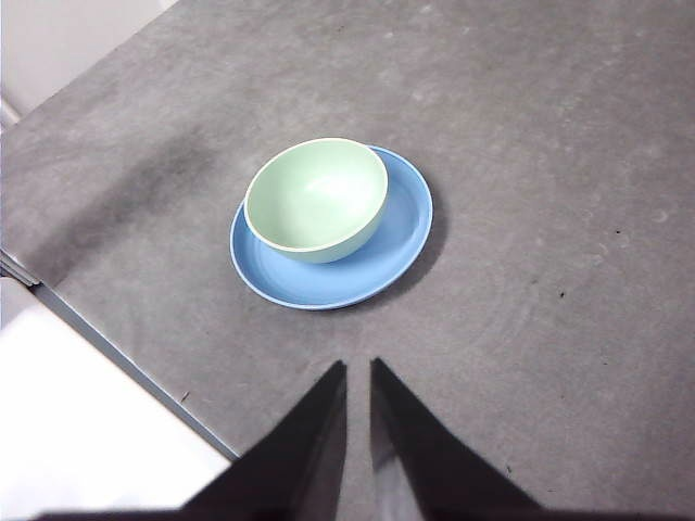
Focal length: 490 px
Work out whether point [236, 357] or point [53, 229] is the more distant one.
Point [53, 229].
the camera and point [560, 89] less than 93 centimeters apart? Yes or no?
Yes.
Which would the camera see as farther away: point [133, 272] or point [365, 224]?
Point [133, 272].
If I'm looking through this camera, how far away is point [353, 187]? Round it.
~48 centimeters.
How far back from the lens is point [50, 157]? Round it.
~65 centimeters.
